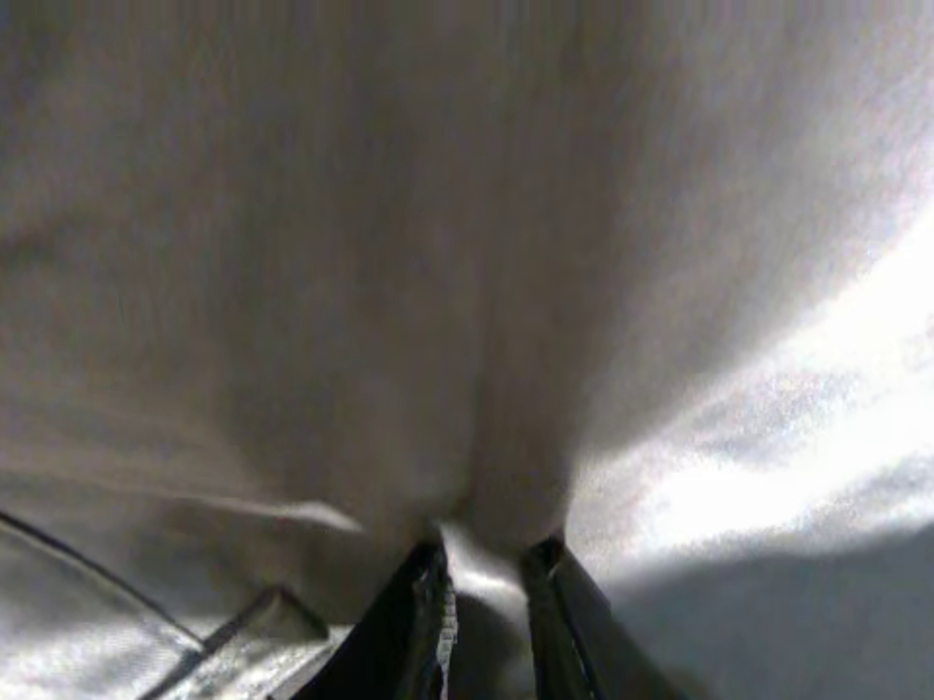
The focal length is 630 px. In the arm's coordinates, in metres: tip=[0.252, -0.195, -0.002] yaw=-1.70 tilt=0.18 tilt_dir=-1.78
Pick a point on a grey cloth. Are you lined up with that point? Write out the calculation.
Grey cloth: pixel (446, 253)
Where the gripper would land: (475, 533)
Offset right in the picture ≈ -0.003 m
Offset up in the picture ≈ 0.048 m
Picture right, in the arm's axes = (cos(yaw), sin(yaw)) = (cos(-1.70), sin(-1.70)) = (-0.129, -0.992)
Picture up, in the arm's axes = (-sin(yaw), cos(yaw)) = (0.992, -0.129)
Move = offset right · picture right + offset up · picture up = -0.003 · (-0.129, -0.992) + 0.048 · (0.992, -0.129) = (0.048, -0.003) m
Target = tip + move = (0.252, -0.195) + (0.048, -0.003) = (0.300, -0.198) m
Distance to move = √(0.048² + (-0.003)²) = 0.048 m
Lined up (within 0.02 m)? 0.048 ≥ 0.02, so no
